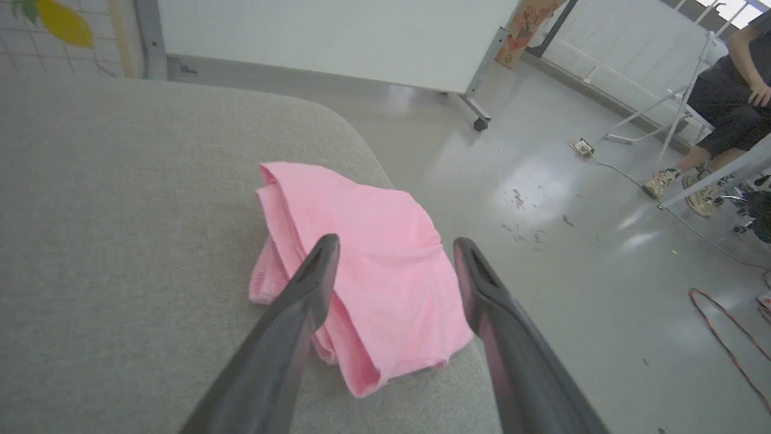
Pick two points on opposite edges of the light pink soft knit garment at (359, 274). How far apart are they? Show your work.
Actual size ~ 16.5 cm
Endpoints: (264, 187), (449, 357)
Size in pixels = sqrt((449 - 264)**2 + (357 - 187)**2) = 251 px
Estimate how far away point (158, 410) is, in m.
0.14
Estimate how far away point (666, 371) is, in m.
0.83
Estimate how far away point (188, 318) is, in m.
0.17
